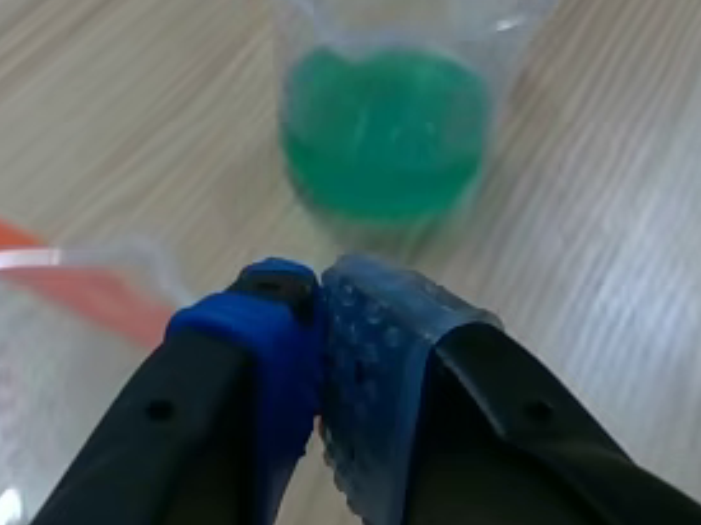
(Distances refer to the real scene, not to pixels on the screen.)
distance from pixel 470,460 to pixel 156,210 is roughly 0.270 m
The distance of pixel 228,230 from pixel 406,118 is about 0.074 m.
Relative to the camera, pixel 345,85 sits at a depth of 0.311 m.
The real-world distance between pixel 126,42 and pixel 345,85 is approximately 0.147 m.
The range from the camera to pixel 228,230 is 0.346 m.
From the viewpoint, pixel 126,42 is farther than pixel 618,299 by approximately 0.073 m.
